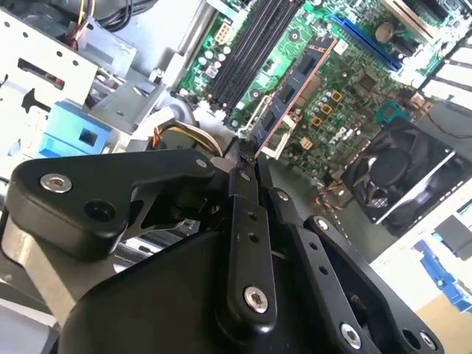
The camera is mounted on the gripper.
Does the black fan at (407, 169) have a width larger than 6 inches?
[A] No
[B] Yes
[A]

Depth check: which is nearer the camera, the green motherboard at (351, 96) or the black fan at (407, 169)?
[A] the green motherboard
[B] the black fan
[B]

